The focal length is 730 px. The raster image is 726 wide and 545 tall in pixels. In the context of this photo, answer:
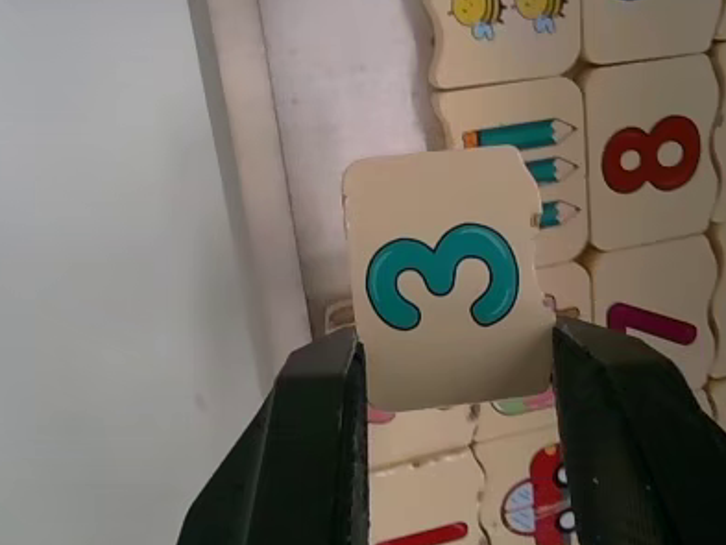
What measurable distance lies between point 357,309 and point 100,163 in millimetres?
55

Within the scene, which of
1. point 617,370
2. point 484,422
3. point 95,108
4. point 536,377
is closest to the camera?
point 617,370

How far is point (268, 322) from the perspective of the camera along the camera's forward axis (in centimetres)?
13.4

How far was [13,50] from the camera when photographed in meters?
0.115

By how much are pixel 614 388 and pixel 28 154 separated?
0.319ft

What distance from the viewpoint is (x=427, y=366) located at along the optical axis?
97 millimetres

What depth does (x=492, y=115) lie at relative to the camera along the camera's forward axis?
5.04 inches

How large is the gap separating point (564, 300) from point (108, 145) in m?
0.088

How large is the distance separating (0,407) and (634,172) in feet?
0.405

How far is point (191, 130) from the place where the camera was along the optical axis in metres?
0.123

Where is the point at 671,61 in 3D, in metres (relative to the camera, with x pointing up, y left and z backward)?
(0.039, -0.057, -0.132)

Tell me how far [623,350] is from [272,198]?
67 mm

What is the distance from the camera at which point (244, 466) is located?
71 millimetres

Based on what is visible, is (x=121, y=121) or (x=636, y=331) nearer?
(x=121, y=121)

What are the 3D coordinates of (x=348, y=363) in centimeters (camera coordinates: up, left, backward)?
(-1.0, 0.2, -8.5)

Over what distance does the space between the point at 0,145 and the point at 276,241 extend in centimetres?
4.7

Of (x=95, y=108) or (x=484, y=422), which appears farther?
(x=484, y=422)

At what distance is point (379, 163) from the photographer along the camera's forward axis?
9.6 cm

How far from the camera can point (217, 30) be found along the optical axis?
11.9 cm

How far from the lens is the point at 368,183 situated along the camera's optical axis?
96 millimetres

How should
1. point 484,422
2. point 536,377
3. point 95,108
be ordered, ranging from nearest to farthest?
1. point 536,377
2. point 95,108
3. point 484,422

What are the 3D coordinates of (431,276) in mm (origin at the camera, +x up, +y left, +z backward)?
(0, -9, -95)

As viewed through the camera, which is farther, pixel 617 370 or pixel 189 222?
pixel 189 222
